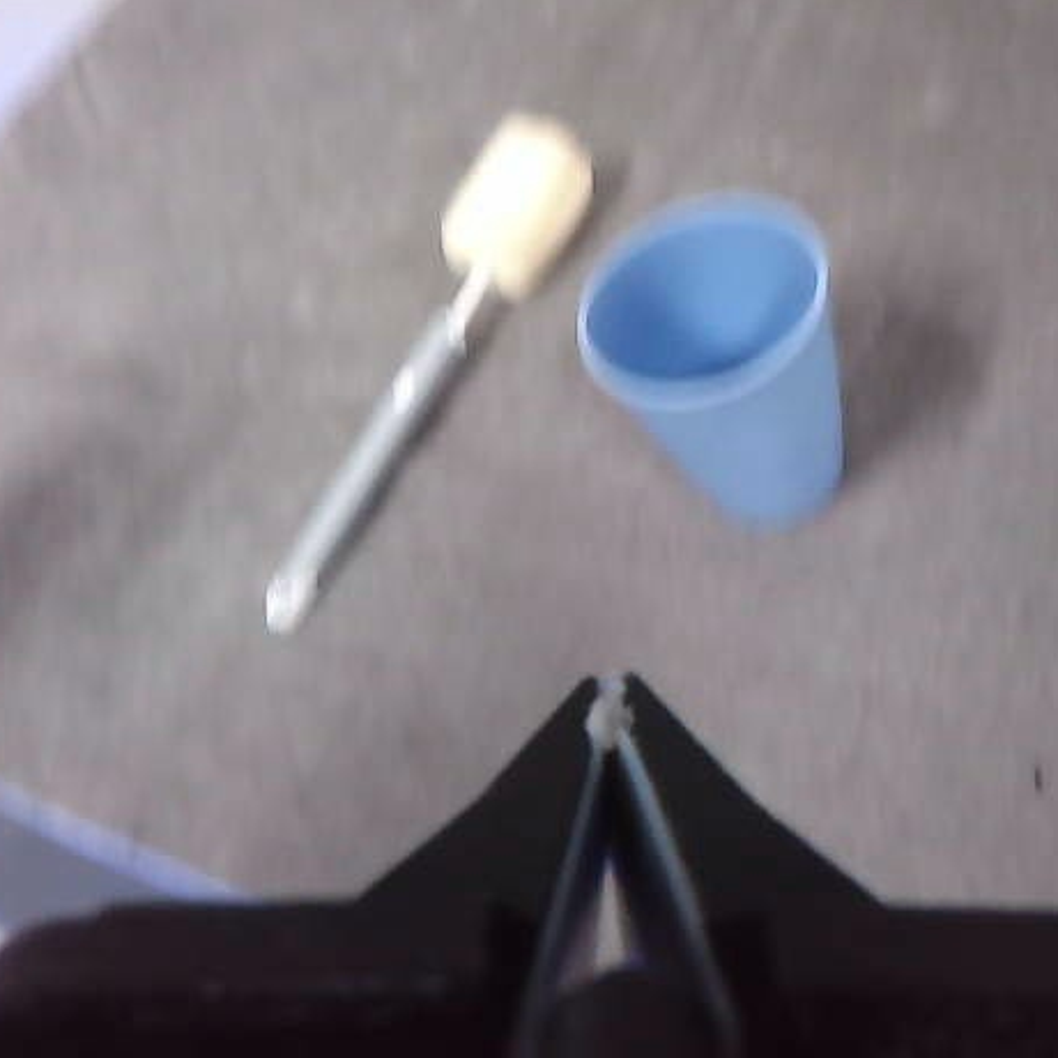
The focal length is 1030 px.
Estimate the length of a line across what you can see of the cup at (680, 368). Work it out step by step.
Real size ~ 7.7 cm
Opposite edges: (594, 378), (836, 352)
Size in the image = sqrt((836 - 594)**2 + (378 - 352)**2) = 243 px
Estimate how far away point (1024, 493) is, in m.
0.369
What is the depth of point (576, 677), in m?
0.396
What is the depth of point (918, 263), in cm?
43.5
